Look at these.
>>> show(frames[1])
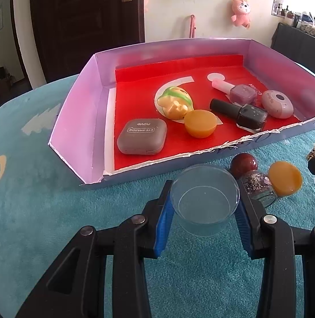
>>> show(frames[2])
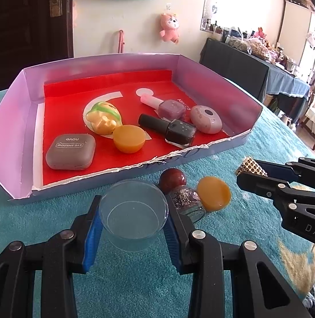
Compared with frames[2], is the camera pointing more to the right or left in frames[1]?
left
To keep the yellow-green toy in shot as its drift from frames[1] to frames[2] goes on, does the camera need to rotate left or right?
left
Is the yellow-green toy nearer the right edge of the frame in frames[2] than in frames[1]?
no
